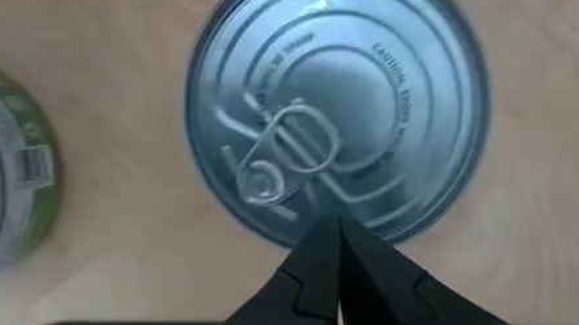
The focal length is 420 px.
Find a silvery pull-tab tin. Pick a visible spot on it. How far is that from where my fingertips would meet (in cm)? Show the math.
Where the fingertips would meet: pixel (343, 231), depth: about 10.9 cm
Silvery pull-tab tin: pixel (336, 97), depth: about 14.2 cm
Forward = object depth - fingertip depth = 14.2 - 10.9 = 3.3 cm
Right of the fingertips: about 0.1 cm
Down from the fingertips: about -3.9 cm
Straight-line distance = sqrt(forward^2 + right^2 + down^2) = sqrt(3.3^2 + 0.1^2 + (-3.9)^2) = 5.1 cm
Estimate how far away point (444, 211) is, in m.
0.149
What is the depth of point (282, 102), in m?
0.143
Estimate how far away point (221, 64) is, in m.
0.143
